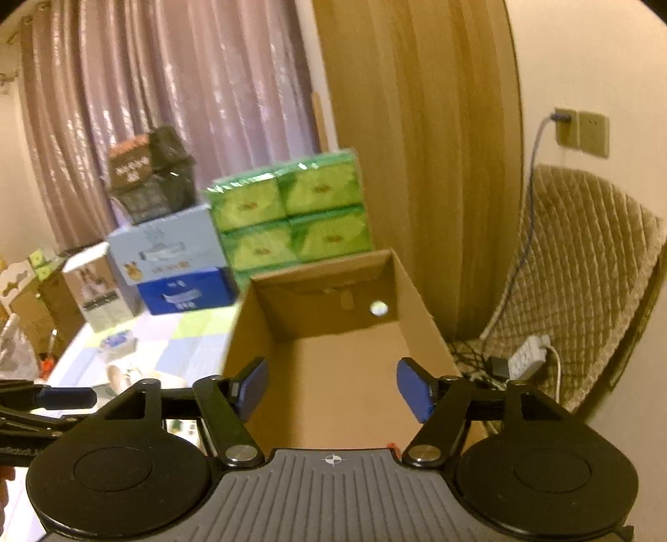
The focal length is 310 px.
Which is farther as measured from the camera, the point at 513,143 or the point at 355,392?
the point at 513,143

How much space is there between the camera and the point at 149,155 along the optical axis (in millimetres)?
476

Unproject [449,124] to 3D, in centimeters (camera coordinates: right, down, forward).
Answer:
(28.8, -40.0, 65.0)

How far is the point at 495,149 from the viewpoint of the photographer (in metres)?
0.68

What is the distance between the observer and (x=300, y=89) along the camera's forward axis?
1.25 m

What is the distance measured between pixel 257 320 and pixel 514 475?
1.392 ft

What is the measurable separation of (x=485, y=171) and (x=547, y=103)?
0.27 meters

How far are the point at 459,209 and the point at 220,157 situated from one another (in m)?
1.23

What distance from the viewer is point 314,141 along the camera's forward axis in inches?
55.10

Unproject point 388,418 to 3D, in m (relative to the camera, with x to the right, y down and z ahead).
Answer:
(0.070, 0.162, 0.361)

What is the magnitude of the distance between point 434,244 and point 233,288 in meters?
0.54

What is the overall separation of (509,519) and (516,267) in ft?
2.77

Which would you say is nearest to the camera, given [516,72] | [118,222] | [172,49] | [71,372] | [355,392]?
[355,392]

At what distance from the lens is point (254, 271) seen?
22.90 inches

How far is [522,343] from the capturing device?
712 millimetres

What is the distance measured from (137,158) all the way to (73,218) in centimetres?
167.0

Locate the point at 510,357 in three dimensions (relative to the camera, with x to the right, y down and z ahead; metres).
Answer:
(0.456, 0.176, 0.689)

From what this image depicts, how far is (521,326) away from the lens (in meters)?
0.72

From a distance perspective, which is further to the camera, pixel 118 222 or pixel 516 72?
pixel 118 222

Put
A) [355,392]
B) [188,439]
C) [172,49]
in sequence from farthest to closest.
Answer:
[172,49] > [355,392] > [188,439]

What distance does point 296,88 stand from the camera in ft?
4.09

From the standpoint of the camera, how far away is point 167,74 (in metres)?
1.14

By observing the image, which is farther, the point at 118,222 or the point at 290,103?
the point at 118,222
